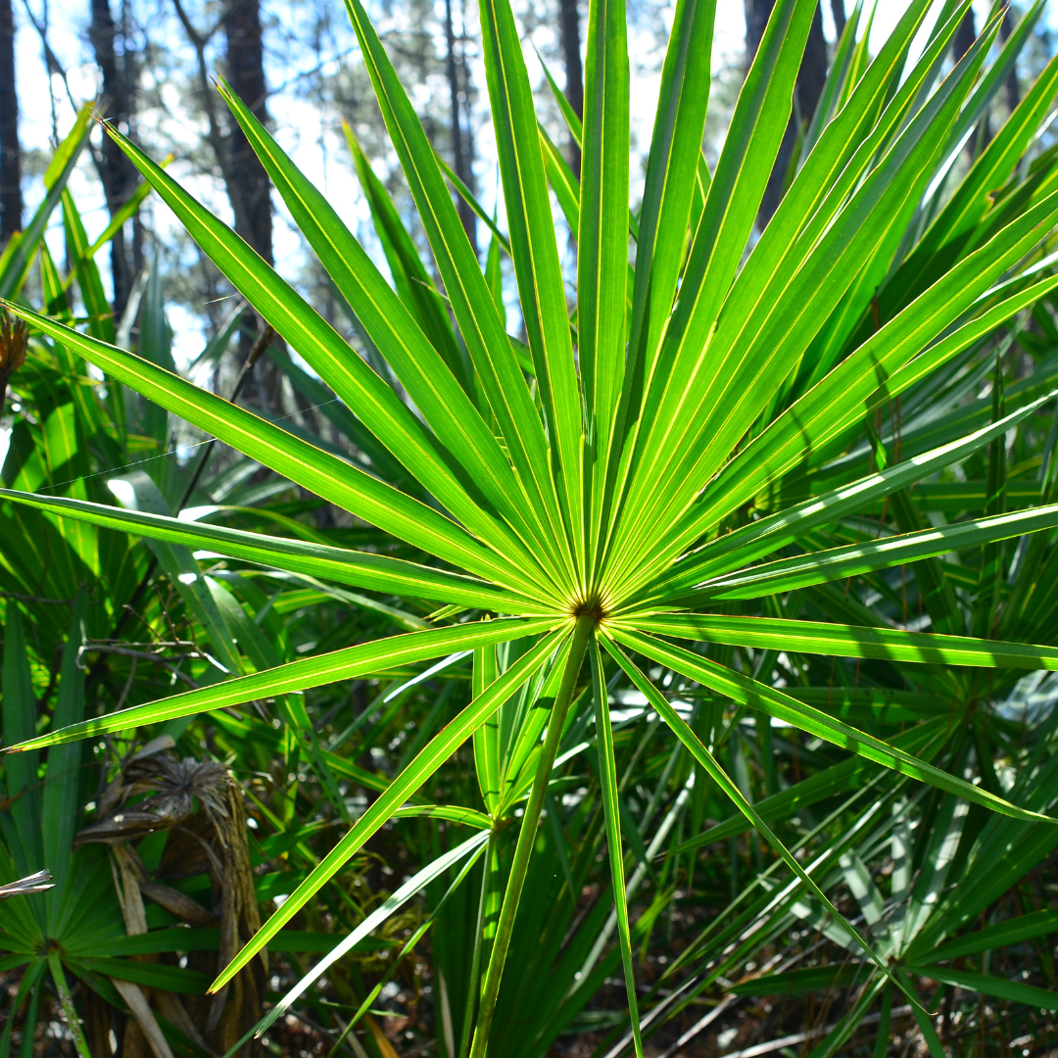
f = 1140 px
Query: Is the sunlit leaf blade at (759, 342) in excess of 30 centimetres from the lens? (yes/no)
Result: yes
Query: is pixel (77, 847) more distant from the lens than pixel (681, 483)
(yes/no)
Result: yes
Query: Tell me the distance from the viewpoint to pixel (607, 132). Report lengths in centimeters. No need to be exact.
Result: 76
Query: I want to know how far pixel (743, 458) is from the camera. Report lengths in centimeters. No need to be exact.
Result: 84
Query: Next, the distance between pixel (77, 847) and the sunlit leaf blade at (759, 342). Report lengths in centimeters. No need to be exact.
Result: 77
